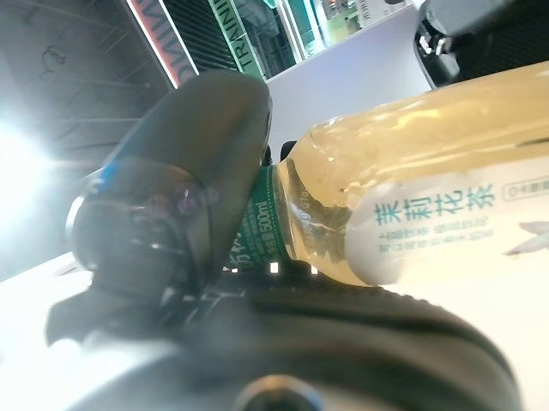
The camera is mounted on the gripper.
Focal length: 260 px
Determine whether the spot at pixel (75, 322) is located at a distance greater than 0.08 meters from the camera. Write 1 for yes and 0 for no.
0
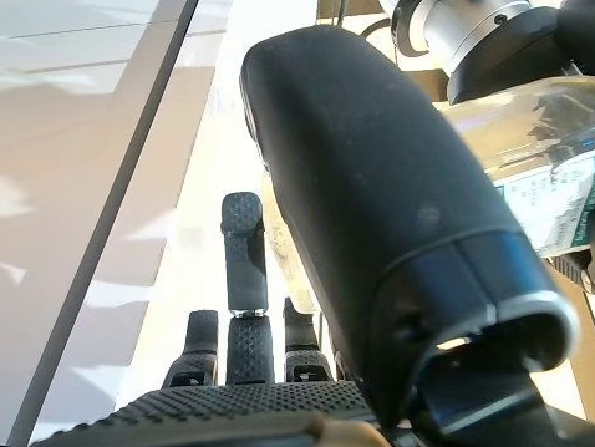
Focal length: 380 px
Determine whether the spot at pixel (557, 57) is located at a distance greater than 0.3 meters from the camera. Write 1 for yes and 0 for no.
0
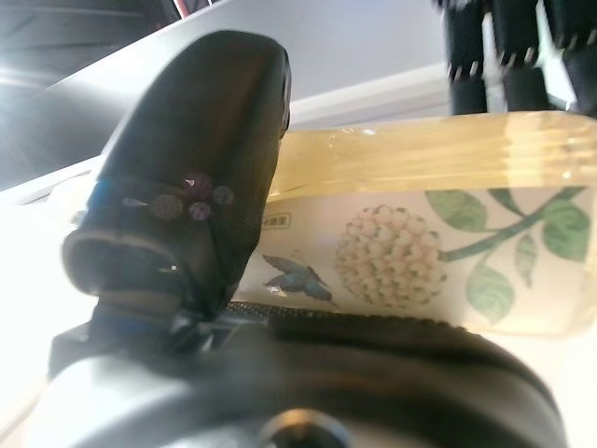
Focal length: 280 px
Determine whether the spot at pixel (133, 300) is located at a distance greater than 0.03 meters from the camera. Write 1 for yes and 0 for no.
1
